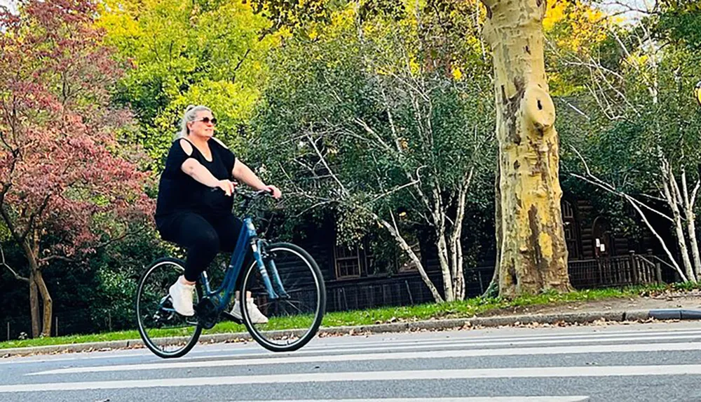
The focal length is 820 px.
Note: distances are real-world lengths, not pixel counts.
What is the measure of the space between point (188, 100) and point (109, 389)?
28533mm

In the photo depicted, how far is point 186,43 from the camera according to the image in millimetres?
35062

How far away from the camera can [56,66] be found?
23469 mm

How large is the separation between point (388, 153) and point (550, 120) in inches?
278

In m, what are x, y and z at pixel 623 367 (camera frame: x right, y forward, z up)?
(1.61, 4.84, -0.98)

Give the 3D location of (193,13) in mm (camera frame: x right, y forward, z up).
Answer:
(-7027, 36594, 8358)

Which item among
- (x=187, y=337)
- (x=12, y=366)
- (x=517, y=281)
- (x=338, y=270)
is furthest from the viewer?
(x=338, y=270)

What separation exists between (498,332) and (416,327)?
2.26 meters

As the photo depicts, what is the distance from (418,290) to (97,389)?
24511mm

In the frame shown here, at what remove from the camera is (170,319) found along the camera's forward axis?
7074mm

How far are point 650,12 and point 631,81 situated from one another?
2589 mm

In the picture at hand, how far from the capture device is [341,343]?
10.1 meters

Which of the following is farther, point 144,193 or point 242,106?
point 242,106

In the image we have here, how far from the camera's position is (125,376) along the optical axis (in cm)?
616

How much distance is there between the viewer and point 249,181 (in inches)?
260

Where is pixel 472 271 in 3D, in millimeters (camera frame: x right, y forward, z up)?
(4371, 29453, -2519)

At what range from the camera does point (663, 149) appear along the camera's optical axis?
71.4 ft

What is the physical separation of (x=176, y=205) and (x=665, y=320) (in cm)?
807

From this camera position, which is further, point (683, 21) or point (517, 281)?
point (683, 21)

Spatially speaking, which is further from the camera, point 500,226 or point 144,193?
point 144,193

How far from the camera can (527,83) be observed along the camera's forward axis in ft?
51.4

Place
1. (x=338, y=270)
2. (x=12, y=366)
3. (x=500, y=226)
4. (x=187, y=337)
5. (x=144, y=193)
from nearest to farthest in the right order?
(x=187, y=337), (x=12, y=366), (x=500, y=226), (x=144, y=193), (x=338, y=270)

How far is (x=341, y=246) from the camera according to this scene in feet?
102
